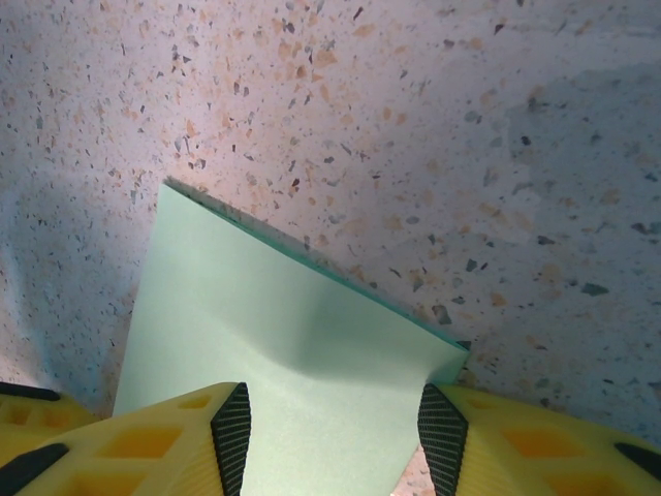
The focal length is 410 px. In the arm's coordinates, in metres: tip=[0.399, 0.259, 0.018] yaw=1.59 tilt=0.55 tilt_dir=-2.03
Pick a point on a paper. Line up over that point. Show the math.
Paper: at (336, 367)
Going straight down, the gripper lands at: (355, 383)
Gap right in the picture: about -0.006 m
Gap up in the picture: about 0.003 m
Picture right, in the arm's axes = (cos(yaw), sin(yaw)) = (cos(1.59), sin(1.59)) = (-0.019, 1.000)
Picture up, in the arm's axes = (-sin(yaw), cos(yaw)) = (-1.000, -0.019)
Move = gap right * picture right + gap up * picture up = -0.006 * (-0.019, 1.000) + 0.003 * (-1.000, -0.019) = (-0.003, -0.006) m
Target = tip + move = (0.399, 0.259) + (-0.003, -0.006) = (0.396, 0.253) m
Length of the move = sqrt((-0.003)^2 + (-0.006)^2) = 0.007 m
Lined up before moving (within 0.02 m)? 0.007 < 0.02, so yes
